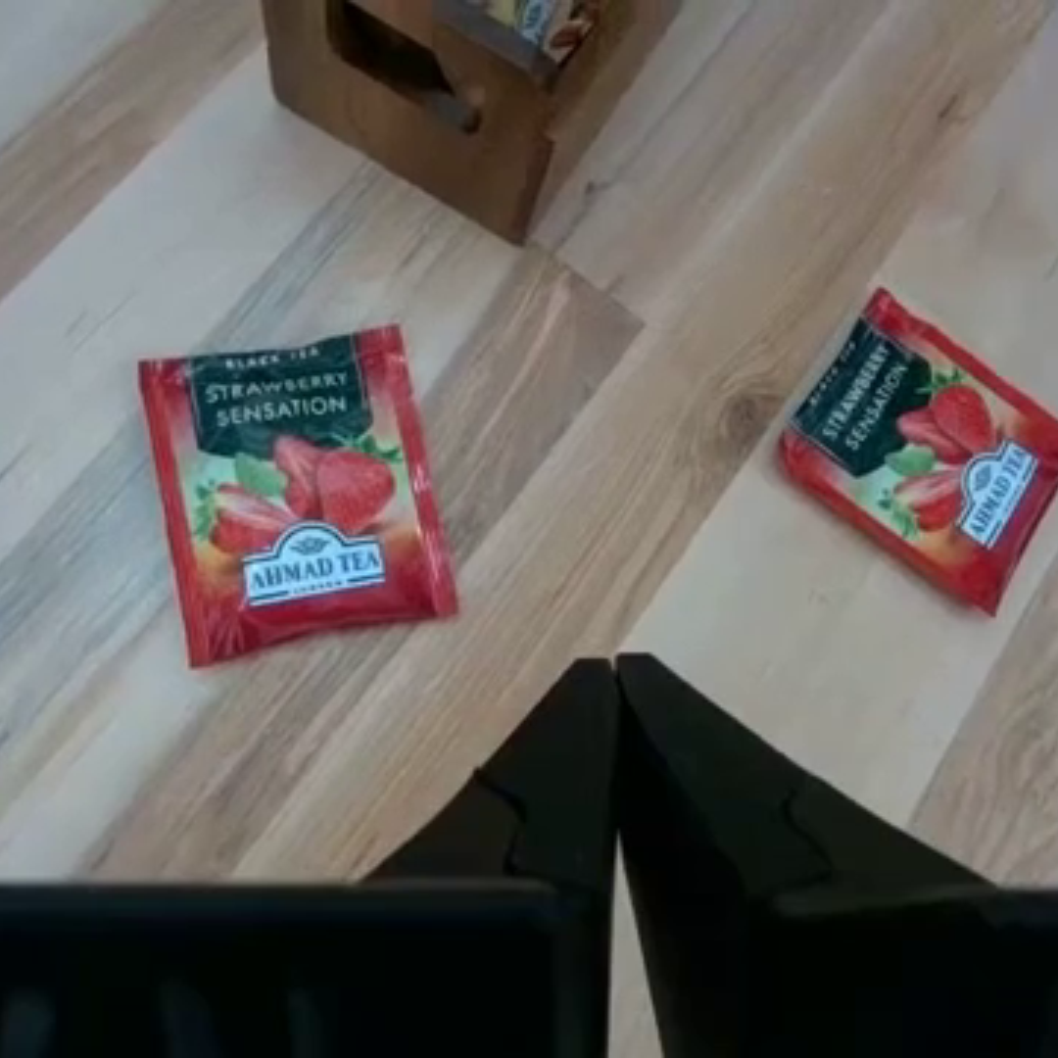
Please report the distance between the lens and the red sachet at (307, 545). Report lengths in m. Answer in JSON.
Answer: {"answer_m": 0.227}
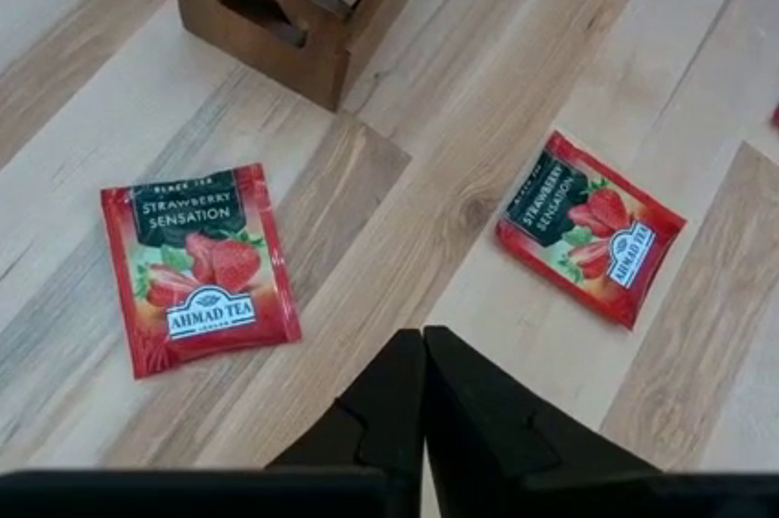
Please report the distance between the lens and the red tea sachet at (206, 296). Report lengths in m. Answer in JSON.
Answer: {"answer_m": 0.231}
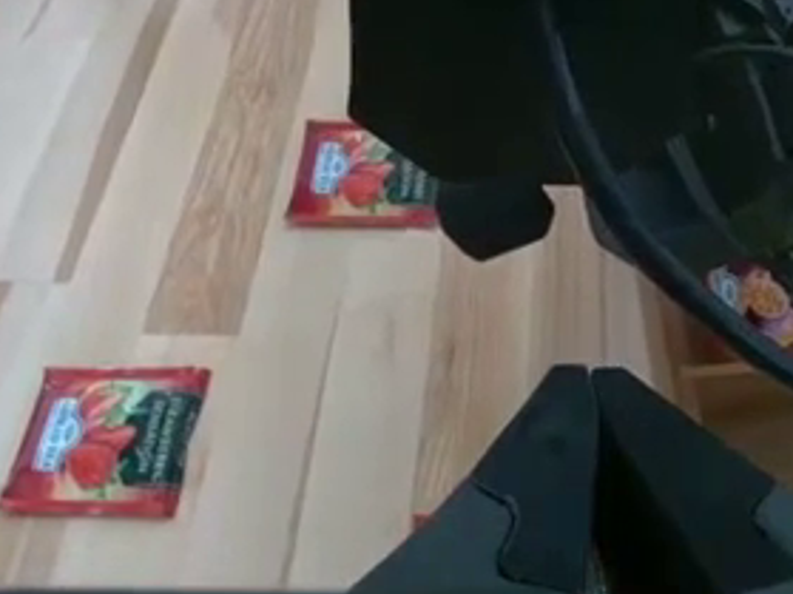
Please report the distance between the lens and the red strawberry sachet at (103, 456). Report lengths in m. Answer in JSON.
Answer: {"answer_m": 0.382}
